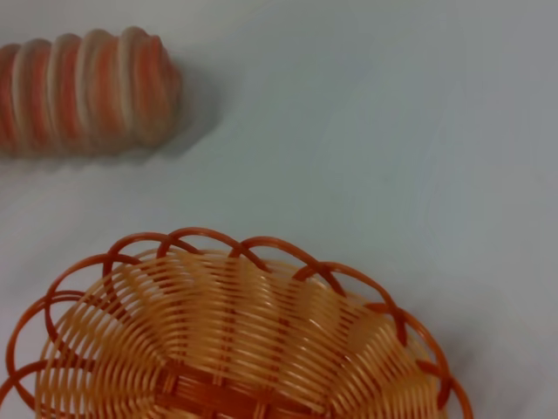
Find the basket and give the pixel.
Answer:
[227,341]

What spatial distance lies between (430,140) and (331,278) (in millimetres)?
83

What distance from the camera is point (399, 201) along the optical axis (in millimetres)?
240

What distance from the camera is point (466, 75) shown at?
0.26 metres

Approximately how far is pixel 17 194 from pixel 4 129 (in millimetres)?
36

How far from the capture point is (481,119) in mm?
247

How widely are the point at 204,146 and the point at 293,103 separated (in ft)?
0.17

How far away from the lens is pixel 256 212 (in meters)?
0.25

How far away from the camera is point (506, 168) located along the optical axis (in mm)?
236

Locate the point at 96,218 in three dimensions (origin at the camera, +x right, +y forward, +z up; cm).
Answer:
(-9.6, 27.1, -0.4)

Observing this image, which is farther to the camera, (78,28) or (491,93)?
(78,28)

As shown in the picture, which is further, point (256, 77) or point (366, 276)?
point (256, 77)

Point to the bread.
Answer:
(86, 86)

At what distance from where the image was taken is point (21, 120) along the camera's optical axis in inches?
10.40

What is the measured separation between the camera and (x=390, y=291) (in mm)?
227

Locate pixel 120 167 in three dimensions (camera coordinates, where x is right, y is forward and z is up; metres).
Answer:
(-0.086, 0.279, 0.023)

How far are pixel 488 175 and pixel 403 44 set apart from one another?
8.2 centimetres

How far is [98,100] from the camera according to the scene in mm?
255
